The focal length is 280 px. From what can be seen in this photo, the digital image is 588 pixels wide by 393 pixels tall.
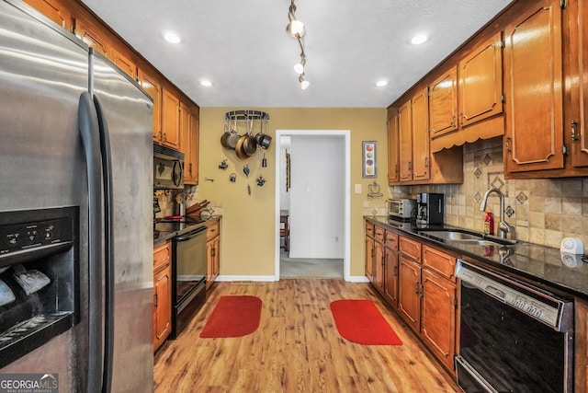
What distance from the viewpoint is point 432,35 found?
2.10 metres

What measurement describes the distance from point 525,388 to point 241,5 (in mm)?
2542

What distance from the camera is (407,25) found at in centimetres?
198

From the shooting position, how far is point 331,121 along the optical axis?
154 inches

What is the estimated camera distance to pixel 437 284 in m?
2.01

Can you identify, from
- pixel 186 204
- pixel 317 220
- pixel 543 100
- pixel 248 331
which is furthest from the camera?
pixel 317 220

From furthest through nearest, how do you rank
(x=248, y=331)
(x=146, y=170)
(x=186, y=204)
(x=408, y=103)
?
1. (x=186, y=204)
2. (x=408, y=103)
3. (x=248, y=331)
4. (x=146, y=170)

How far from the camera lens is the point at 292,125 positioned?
12.8 ft

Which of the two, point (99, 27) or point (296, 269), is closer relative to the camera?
point (99, 27)

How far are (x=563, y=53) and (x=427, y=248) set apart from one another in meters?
1.39

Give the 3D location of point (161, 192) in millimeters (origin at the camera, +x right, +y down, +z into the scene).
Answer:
(-1590, -44, 3346)

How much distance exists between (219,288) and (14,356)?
10.7 feet

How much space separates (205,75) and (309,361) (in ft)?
9.05

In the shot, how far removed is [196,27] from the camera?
78.6 inches

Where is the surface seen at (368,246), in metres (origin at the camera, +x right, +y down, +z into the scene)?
(1.00, 0.66, 3.74)

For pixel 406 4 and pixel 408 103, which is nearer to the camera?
pixel 406 4

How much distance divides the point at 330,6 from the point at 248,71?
3.82ft

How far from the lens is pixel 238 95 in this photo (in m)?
3.41

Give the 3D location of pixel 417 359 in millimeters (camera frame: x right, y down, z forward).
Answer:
(948, 1247, 2143)

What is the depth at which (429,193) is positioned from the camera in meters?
2.96

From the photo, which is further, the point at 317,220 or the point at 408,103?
the point at 317,220

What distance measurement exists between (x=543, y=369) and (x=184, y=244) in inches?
95.7

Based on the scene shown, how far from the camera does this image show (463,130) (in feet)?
7.38
